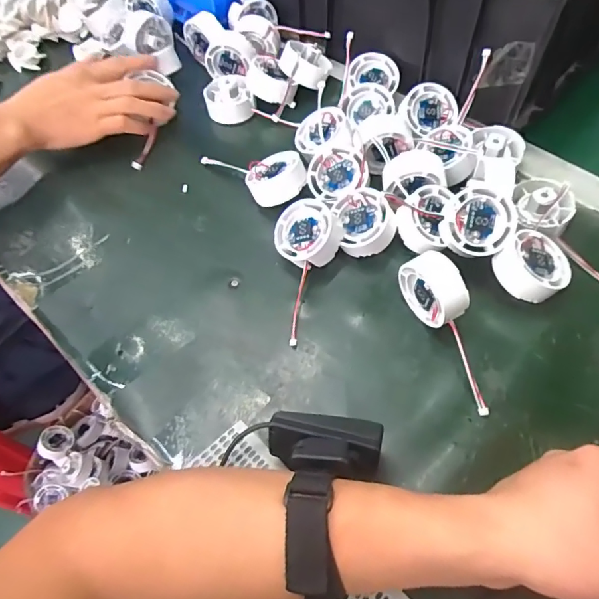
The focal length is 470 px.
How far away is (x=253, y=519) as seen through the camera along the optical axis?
0.247 meters

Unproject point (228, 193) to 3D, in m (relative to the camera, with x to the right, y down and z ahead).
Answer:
(-0.069, -0.104, 0.460)

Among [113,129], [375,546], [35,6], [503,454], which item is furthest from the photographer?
[35,6]

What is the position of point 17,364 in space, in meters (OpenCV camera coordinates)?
(-0.476, 0.110, 0.792)

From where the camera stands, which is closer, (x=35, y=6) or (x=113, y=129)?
(x=113, y=129)

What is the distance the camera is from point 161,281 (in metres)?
0.411

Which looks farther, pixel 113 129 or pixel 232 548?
pixel 113 129

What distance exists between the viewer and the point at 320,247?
381 millimetres

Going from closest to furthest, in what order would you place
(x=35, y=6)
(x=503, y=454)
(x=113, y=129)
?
(x=503, y=454), (x=113, y=129), (x=35, y=6)

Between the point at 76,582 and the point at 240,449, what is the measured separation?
0.122 m

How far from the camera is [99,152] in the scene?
478mm

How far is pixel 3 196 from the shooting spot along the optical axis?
475mm

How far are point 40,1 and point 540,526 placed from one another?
0.731 meters

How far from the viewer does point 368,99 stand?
46.6 centimetres

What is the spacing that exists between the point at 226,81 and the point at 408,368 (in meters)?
0.358

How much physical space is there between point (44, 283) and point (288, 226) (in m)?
0.218

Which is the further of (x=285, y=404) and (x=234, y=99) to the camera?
(x=234, y=99)

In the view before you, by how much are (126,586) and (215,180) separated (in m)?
0.356

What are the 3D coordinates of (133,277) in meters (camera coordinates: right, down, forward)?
(-0.147, -0.019, 0.414)

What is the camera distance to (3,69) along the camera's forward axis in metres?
0.582

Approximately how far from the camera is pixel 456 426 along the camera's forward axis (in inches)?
12.81

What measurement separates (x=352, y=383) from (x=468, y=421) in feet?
0.277

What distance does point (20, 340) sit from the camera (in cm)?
75.9
